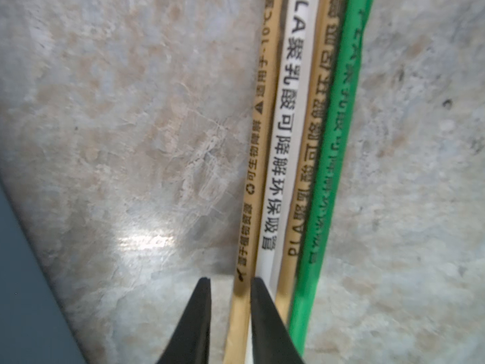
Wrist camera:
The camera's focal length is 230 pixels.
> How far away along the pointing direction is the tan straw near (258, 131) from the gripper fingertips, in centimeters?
I'd say 1.7 centimeters.
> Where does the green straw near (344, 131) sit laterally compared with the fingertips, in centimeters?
About 3.9 centimeters right, I think.
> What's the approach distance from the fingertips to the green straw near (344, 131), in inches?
Approximately 0.8 inches.
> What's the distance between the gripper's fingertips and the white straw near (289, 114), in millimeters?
About 69 millimeters from the white straw near (289, 114).
